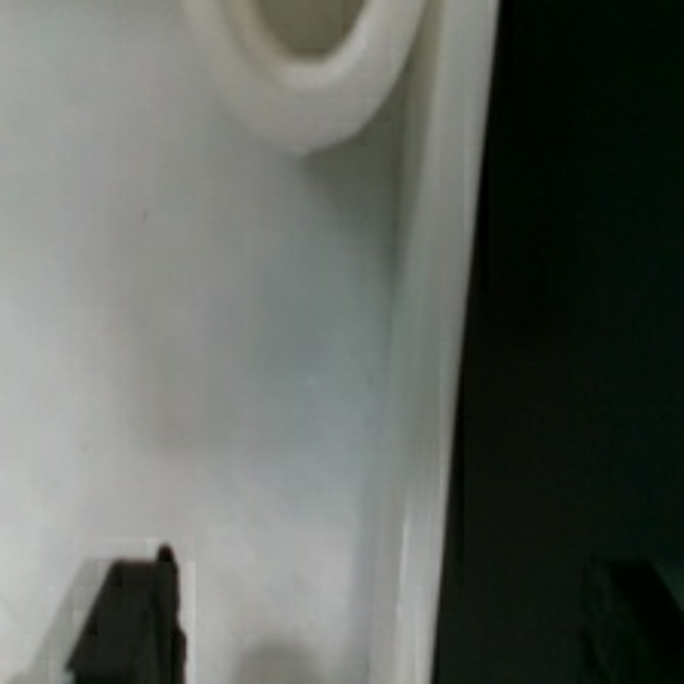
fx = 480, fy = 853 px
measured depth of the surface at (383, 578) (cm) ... 11.0
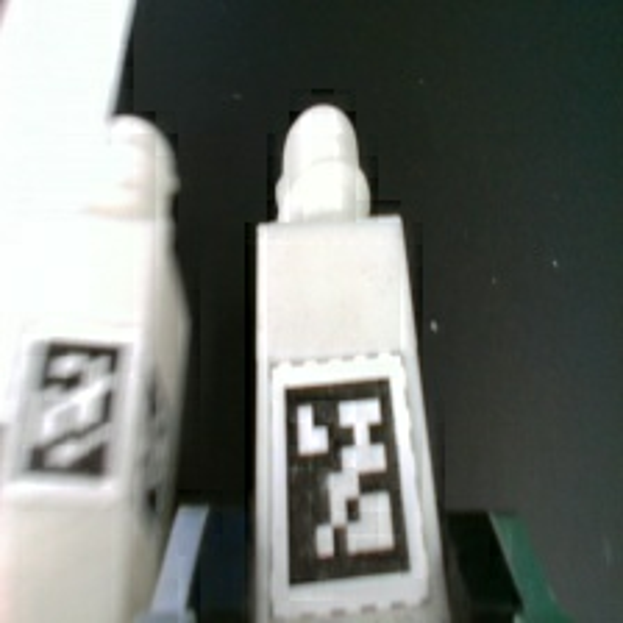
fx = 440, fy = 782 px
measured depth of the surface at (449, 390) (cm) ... 13.8
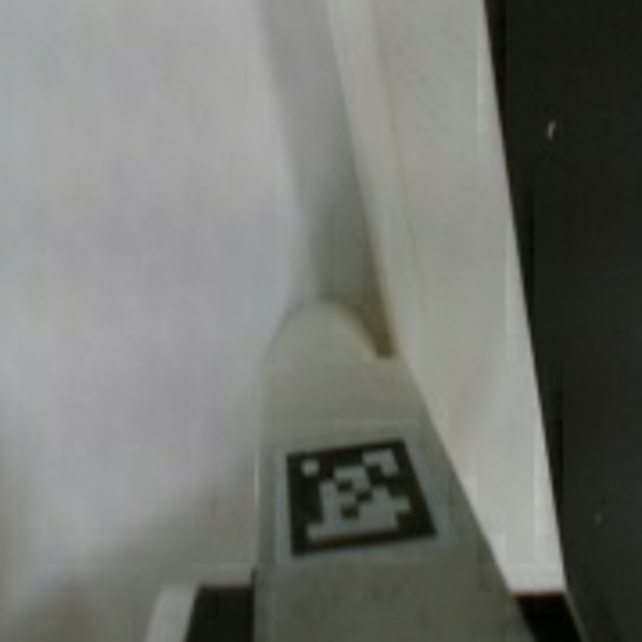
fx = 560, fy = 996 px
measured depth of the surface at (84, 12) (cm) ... 12.7
